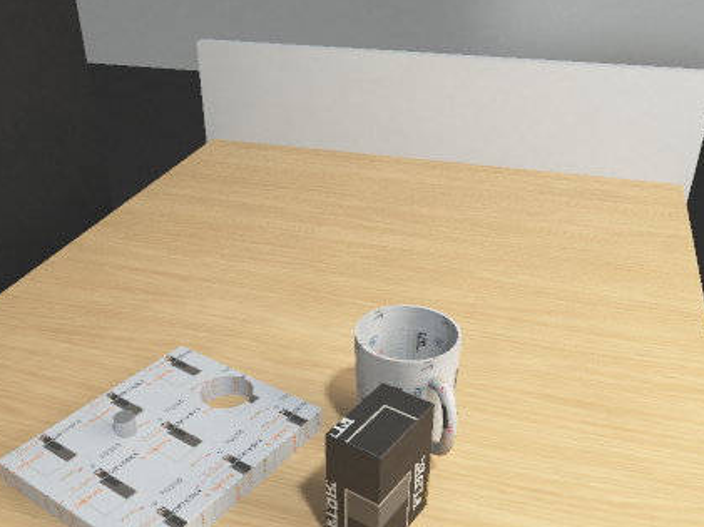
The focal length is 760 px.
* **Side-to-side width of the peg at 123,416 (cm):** 1.6
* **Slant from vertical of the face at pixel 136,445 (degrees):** 89
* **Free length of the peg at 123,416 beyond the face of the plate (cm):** 1.4
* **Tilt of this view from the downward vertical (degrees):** 62
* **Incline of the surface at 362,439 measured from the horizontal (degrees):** 1
